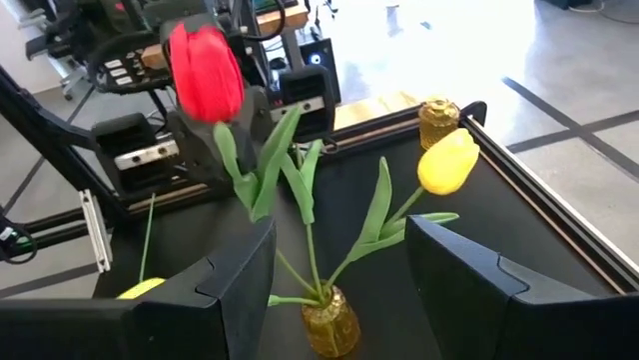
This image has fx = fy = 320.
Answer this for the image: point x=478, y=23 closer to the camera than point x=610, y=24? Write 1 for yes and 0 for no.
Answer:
0
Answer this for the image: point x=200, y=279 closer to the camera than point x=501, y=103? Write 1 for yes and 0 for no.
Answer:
1
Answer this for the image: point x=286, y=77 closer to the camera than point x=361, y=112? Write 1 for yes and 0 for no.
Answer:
1
